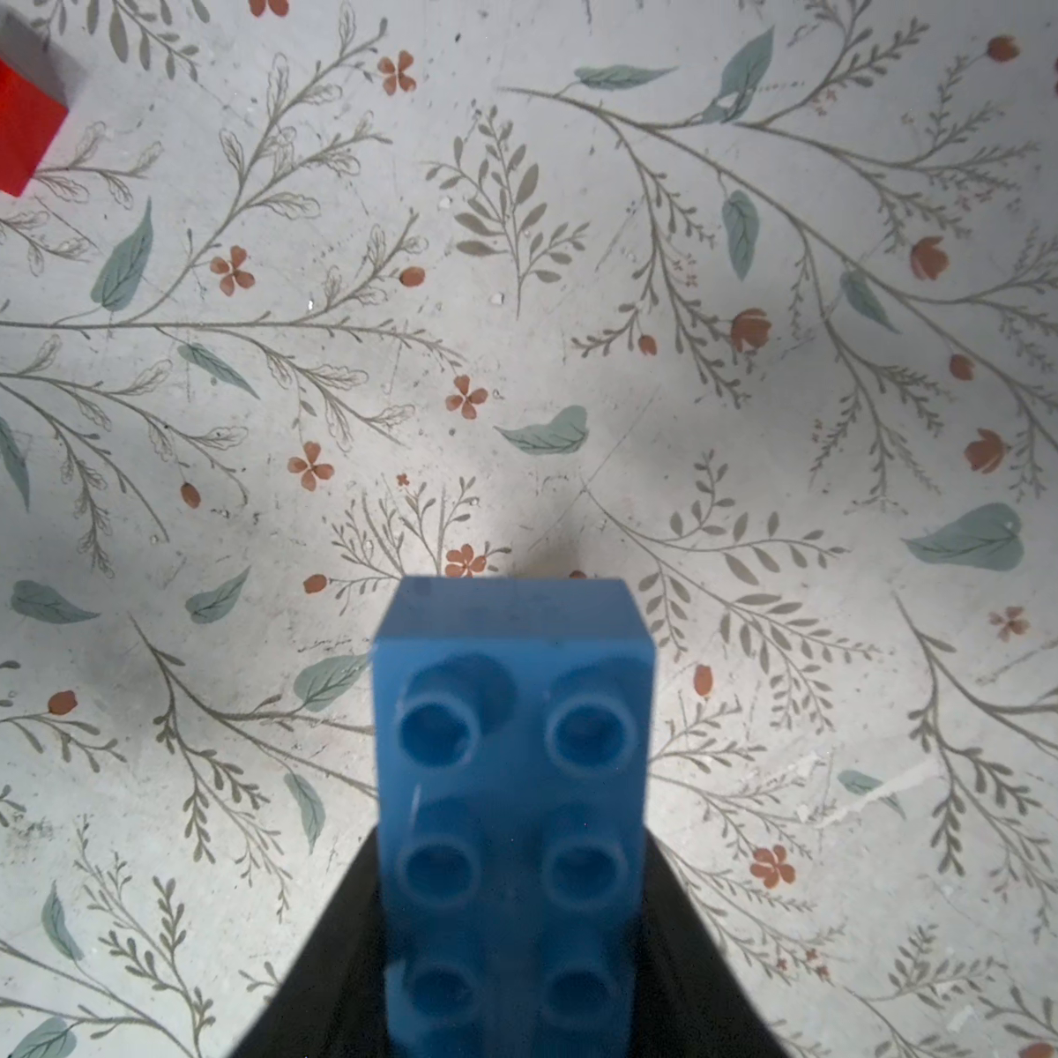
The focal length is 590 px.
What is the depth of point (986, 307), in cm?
17.2
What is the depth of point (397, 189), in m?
0.182
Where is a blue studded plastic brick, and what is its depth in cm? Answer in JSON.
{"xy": [510, 666], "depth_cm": 6.6}
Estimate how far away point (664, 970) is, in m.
0.067
